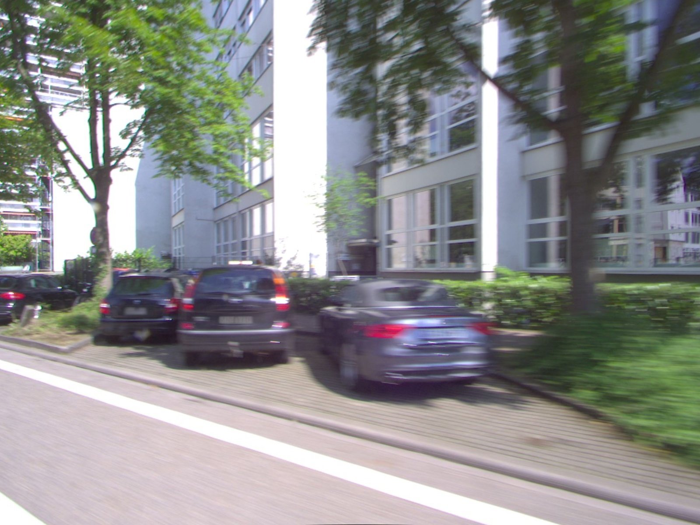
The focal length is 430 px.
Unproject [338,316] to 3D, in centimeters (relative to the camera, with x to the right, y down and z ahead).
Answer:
(-16, 77, 631)

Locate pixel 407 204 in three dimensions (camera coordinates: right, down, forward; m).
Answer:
(2.21, -2.12, 16.38)

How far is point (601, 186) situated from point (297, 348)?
609 cm

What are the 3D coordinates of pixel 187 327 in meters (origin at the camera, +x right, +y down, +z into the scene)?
(-2.37, 0.91, 6.29)

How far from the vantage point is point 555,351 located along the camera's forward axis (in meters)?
5.74

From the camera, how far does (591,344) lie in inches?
209

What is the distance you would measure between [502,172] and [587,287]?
817cm

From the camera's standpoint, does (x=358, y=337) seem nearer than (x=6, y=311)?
Yes

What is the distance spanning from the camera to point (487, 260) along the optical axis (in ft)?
42.6

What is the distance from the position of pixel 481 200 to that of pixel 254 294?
8375mm

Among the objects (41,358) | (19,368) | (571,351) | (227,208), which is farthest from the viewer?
(227,208)

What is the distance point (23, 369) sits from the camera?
22.3ft

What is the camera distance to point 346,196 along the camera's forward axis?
1598 cm

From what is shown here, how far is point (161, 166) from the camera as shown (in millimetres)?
10870

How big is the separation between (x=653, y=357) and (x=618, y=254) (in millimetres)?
8129

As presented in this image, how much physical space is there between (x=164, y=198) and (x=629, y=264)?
30230mm

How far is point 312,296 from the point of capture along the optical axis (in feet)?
46.1

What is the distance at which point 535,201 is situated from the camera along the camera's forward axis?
45.8 ft

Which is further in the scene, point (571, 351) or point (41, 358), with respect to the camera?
point (41, 358)

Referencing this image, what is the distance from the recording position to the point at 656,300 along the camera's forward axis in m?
8.68

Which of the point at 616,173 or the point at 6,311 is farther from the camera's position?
the point at 6,311

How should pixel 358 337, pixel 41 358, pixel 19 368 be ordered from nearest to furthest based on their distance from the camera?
pixel 358 337 < pixel 19 368 < pixel 41 358

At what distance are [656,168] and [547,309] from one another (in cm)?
628
